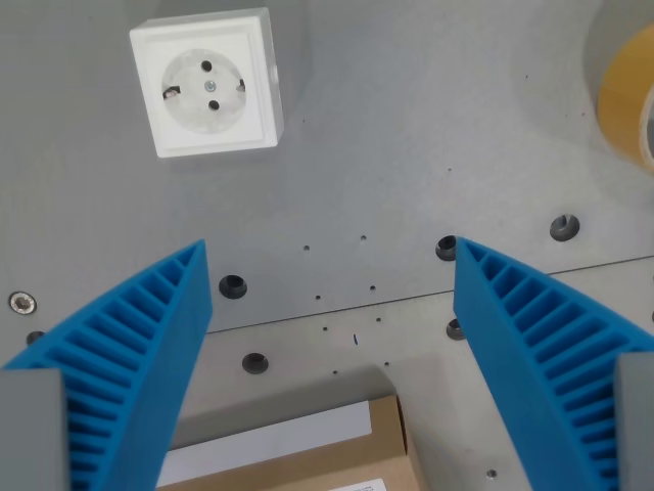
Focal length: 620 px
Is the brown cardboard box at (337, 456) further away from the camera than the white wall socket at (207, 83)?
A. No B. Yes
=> B
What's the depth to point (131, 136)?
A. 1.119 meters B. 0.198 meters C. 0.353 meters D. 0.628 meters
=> C
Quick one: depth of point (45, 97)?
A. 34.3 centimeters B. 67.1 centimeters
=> A
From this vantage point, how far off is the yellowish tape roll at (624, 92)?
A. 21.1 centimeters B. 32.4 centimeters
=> B
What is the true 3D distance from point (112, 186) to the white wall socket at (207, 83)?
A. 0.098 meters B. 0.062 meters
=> A
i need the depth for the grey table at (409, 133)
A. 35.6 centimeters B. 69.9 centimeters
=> A
